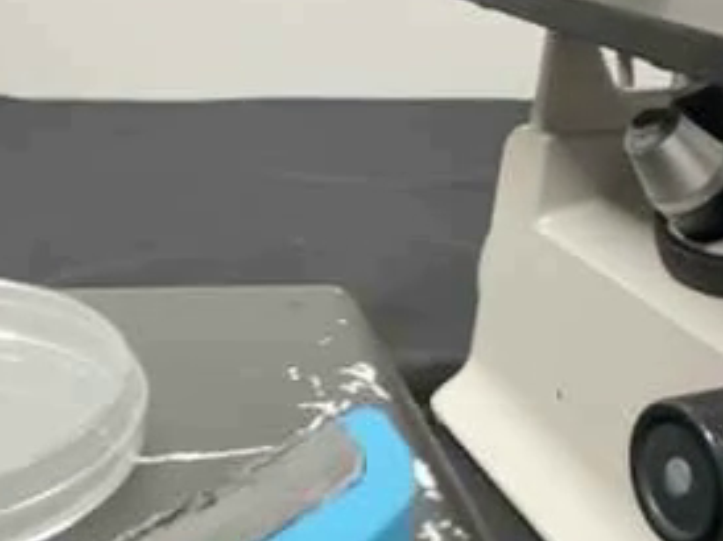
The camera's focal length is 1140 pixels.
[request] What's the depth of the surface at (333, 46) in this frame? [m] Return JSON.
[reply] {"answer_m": 1.040}
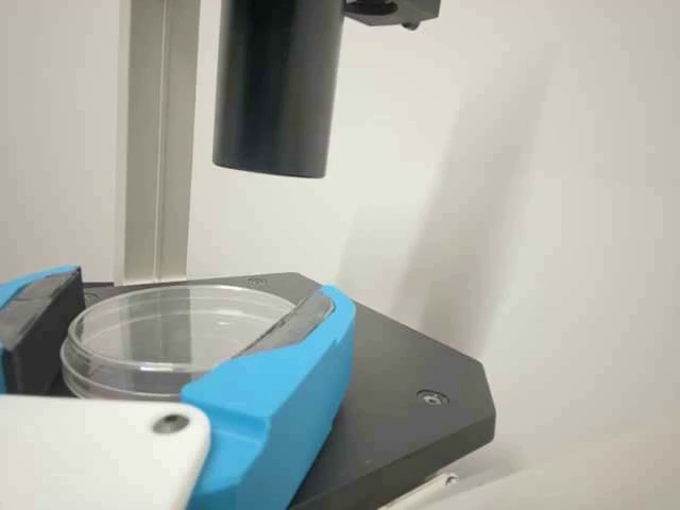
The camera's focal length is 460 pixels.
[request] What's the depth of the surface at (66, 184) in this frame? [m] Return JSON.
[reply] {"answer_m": 0.752}
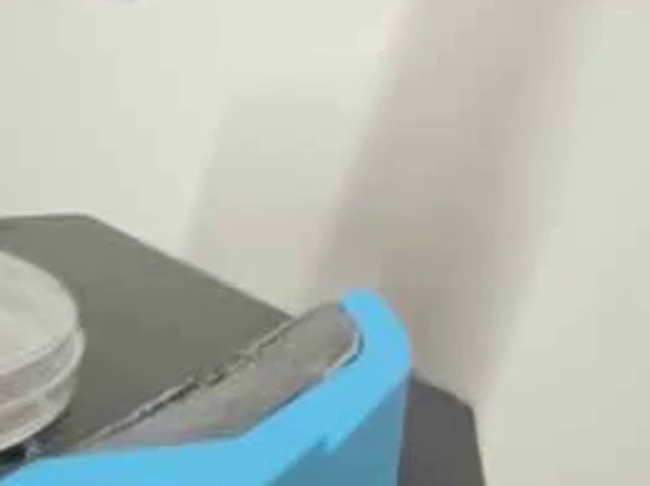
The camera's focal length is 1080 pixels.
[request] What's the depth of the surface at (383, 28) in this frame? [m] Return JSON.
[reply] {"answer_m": 0.393}
